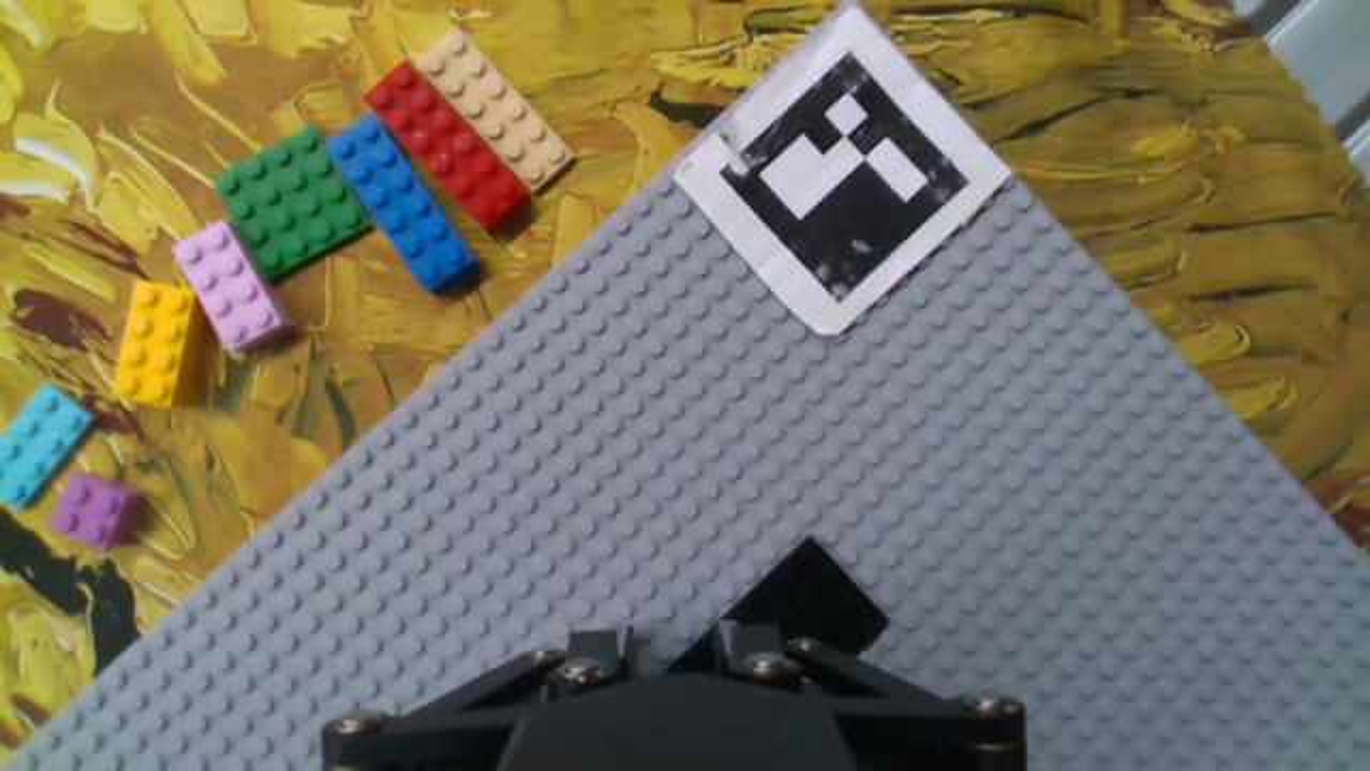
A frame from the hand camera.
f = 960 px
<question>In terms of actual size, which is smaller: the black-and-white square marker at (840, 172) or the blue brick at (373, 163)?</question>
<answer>the blue brick</answer>
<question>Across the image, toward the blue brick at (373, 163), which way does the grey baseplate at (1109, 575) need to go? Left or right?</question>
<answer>left</answer>
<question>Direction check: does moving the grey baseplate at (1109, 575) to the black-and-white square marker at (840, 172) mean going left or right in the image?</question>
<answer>left</answer>
